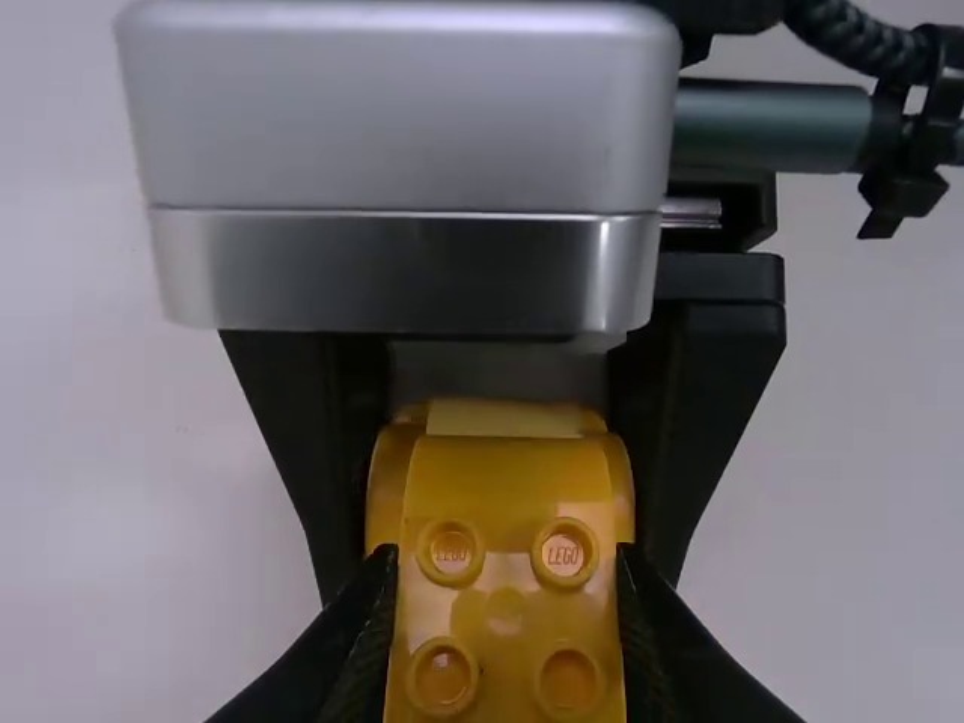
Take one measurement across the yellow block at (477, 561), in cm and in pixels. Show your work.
Physical size ≈ 3.3 cm
Endpoints: (399, 561), (613, 561)
Size in the image = 613 − 399 = 214 px
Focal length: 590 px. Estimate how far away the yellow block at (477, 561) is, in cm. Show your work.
Distance = focal length × physical size / size in the image = 590 × 3.3 / 214 = 9.1 cm
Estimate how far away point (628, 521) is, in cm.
9.6
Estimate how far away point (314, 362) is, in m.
0.102
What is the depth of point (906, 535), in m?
0.149
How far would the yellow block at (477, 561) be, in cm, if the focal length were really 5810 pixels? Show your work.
Distance = focal length × physical size / size in the image = 5810 × 3.3 / 214 = 89.6 cm
